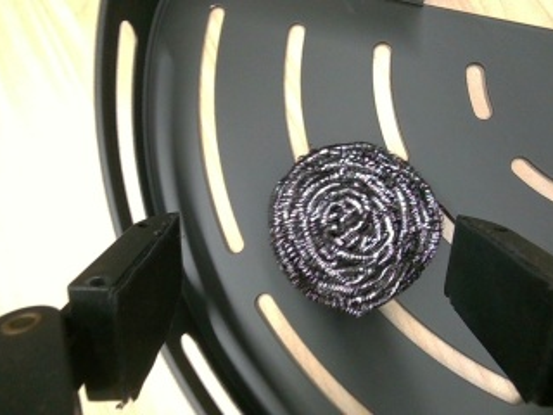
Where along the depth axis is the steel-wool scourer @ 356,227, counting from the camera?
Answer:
I'd say 12.1 centimeters.
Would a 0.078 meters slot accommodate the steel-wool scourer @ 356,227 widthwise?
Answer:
Yes.
